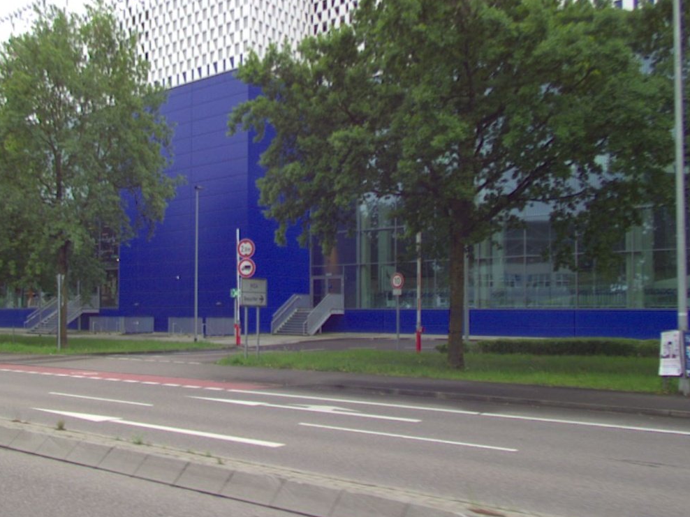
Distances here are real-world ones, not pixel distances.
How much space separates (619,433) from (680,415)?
3.07 metres

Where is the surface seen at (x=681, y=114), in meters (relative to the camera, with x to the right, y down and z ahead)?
(7.72, -3.25, 18.32)

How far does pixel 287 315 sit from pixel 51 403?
36.1 metres

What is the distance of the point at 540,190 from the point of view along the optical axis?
23008 mm

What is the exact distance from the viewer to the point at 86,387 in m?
14.8

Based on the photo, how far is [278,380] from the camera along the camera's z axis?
17943mm

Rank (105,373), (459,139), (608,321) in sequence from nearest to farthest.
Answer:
1. (459,139)
2. (105,373)
3. (608,321)

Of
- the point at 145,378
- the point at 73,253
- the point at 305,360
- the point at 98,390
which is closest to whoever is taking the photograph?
the point at 98,390

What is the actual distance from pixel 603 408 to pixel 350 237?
13.1 meters

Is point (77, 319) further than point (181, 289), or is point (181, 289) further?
point (77, 319)

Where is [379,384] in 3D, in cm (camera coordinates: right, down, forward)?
(75, 283, 1635)

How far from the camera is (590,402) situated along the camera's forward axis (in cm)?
1380

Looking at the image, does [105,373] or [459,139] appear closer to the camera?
[459,139]

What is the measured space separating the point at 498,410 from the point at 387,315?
3368 cm

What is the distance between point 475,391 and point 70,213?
74.0ft

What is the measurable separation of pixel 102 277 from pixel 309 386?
20096 millimetres

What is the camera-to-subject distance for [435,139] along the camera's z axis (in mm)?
16381

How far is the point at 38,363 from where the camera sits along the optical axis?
2359cm

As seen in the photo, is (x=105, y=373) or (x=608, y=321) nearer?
(x=105, y=373)

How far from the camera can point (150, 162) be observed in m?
32.4

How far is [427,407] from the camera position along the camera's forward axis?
12.9 m

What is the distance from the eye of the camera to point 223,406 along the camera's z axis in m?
11.9

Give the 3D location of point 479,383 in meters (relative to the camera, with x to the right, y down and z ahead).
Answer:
(3.00, 2.81, 16.77)
